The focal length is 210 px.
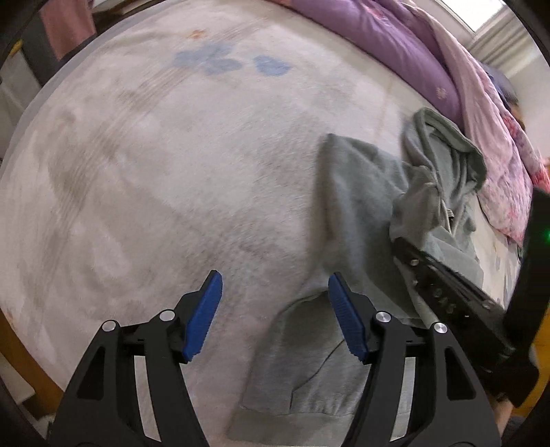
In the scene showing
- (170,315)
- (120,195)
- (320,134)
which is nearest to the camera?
(170,315)

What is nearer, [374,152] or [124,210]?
[124,210]

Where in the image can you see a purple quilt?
(385,38)

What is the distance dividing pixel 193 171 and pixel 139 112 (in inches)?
4.48

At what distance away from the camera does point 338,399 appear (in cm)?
17.0

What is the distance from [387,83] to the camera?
1.162 ft

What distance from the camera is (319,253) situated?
21.5 cm

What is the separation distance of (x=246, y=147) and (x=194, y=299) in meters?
0.177

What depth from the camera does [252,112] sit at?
23.5 cm

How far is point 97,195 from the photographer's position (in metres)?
0.164

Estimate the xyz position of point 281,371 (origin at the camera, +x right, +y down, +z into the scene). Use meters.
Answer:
(0.004, 0.148, 0.173)

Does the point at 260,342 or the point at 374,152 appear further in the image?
the point at 374,152

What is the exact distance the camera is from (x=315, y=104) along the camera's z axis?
0.272 metres

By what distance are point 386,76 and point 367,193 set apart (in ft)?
1.216

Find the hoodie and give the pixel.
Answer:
(358, 193)

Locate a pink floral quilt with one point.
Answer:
(498, 151)

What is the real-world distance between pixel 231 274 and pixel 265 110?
19.9 centimetres

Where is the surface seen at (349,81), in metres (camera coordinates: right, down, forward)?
(0.135, -0.263, 0.311)

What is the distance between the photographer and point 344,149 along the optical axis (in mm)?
250

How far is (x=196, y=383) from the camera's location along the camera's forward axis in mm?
156
